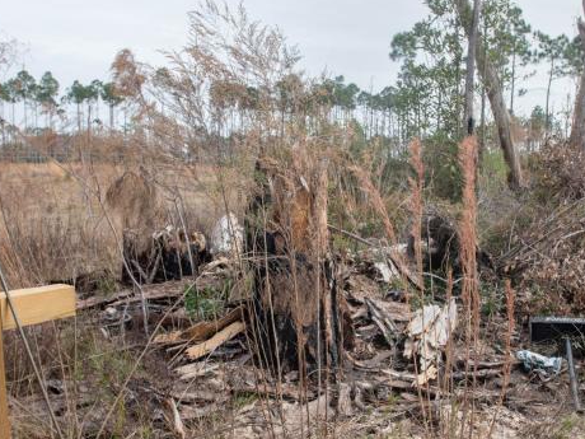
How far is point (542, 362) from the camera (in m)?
4.434
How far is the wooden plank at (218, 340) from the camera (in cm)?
436.3
